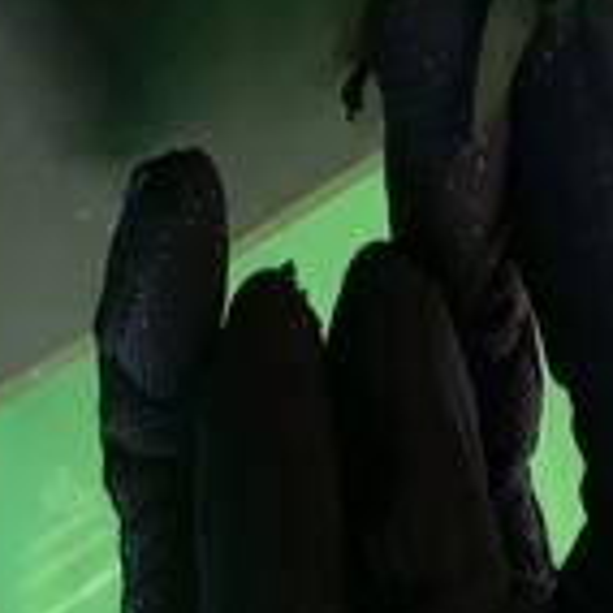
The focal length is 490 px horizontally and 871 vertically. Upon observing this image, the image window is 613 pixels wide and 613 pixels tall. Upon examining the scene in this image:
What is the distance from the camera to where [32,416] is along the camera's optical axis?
44.4 centimetres

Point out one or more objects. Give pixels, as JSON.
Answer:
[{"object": "thin green stem", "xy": [502, 45]}]

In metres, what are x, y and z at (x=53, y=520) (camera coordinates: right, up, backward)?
(-0.228, -0.109, -0.469)

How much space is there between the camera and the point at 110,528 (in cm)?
47.1

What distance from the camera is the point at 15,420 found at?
1.454 ft

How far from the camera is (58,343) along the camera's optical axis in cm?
30.1

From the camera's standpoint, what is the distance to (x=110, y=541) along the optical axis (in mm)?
474

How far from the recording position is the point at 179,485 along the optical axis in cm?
9.5

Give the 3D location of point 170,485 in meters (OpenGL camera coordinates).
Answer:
(-0.025, -0.019, -0.095)

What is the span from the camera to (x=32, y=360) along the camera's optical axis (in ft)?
0.978

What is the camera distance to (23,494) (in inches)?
18.12
